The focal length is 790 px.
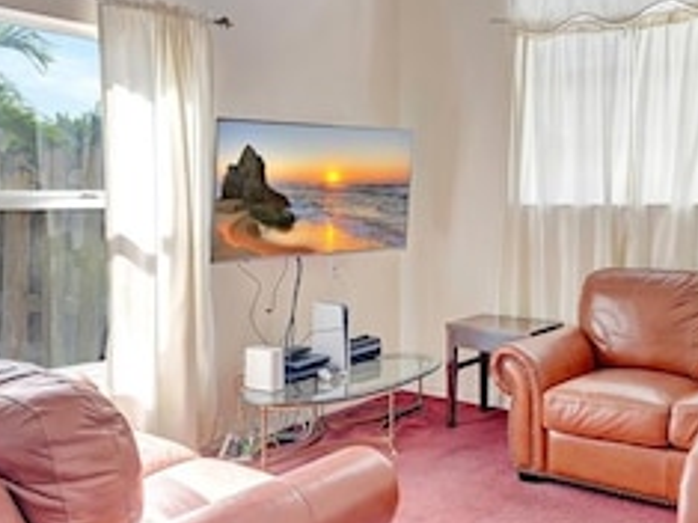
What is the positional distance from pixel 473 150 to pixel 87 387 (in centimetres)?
319

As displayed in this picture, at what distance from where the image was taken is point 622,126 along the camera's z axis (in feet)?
12.5

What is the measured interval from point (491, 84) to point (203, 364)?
7.00 feet

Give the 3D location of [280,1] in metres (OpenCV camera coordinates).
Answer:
(-0.33, -1.34, 3.98)

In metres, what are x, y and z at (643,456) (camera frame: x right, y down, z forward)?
(1.13, 0.73, 2.97)

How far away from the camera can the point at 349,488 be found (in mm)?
1810

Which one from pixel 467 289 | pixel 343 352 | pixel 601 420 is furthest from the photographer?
pixel 467 289

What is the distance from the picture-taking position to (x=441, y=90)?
14.7ft

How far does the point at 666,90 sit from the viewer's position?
3.63m

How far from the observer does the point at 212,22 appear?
11.8ft

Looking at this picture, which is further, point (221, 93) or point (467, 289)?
point (467, 289)

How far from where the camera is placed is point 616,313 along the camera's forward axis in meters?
3.53

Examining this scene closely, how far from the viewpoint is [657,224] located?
12.3 ft

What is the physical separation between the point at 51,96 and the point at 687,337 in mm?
2867

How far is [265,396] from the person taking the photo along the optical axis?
330cm

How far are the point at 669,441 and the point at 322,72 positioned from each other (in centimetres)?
253

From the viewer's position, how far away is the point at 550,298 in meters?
4.15

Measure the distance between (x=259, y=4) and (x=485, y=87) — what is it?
1.32 metres

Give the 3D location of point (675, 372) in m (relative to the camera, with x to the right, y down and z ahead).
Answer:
(1.43, 0.47, 3.35)

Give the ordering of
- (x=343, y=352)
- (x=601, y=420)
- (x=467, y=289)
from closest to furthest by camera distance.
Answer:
(x=601, y=420)
(x=343, y=352)
(x=467, y=289)

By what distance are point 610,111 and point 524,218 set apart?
0.74m

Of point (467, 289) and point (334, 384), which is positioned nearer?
point (334, 384)

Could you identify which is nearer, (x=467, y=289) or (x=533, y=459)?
(x=533, y=459)
